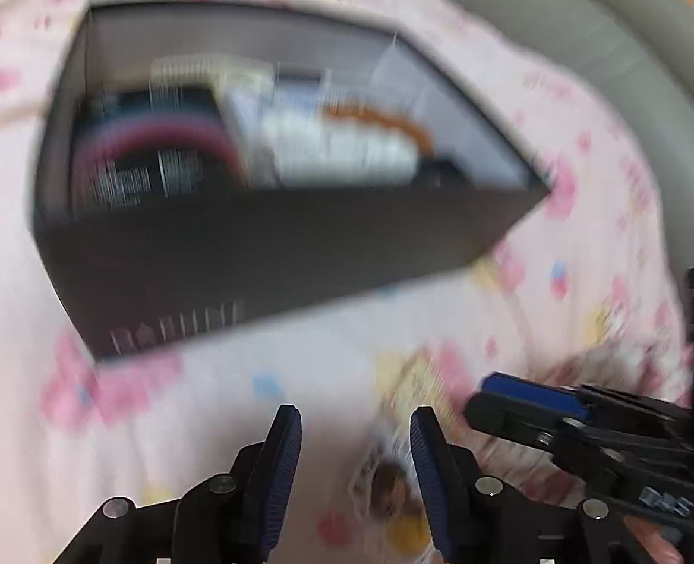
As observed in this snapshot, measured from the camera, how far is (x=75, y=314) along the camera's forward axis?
116 millimetres

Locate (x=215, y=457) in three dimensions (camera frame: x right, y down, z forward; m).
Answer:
(-0.063, 0.081, 0.149)

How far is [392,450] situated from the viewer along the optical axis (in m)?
0.189

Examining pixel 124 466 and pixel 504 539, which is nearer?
pixel 504 539

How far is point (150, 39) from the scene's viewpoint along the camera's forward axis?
0.207m

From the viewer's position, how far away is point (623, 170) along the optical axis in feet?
1.263

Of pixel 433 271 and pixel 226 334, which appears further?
pixel 433 271

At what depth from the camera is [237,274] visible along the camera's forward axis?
0.147 m

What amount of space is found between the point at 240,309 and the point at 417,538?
16.1cm

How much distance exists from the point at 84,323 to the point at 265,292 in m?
0.086

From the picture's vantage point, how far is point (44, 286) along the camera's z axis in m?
0.149

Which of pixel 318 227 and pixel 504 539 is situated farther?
pixel 318 227

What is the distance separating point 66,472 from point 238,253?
0.129 meters

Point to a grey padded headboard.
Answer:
(680,84)

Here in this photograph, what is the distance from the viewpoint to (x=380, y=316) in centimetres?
24.2

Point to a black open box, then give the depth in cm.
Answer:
(259, 268), 15.1 cm

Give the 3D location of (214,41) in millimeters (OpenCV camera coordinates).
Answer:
(-108, -203, 241)

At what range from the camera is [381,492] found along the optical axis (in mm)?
172

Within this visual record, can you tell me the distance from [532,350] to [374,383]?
173 millimetres
